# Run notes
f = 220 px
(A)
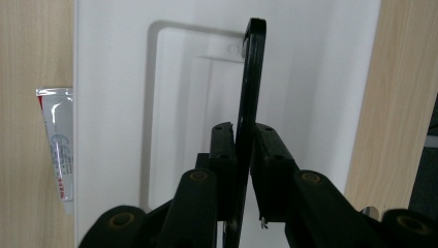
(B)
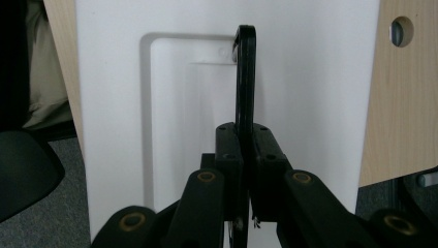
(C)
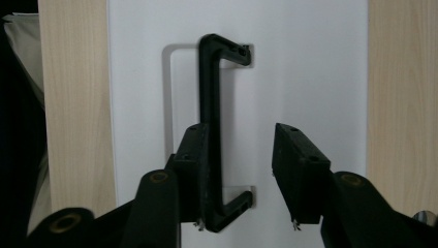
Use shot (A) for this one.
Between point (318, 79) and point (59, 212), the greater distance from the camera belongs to point (59, 212).
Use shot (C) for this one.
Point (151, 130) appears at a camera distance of 6in.
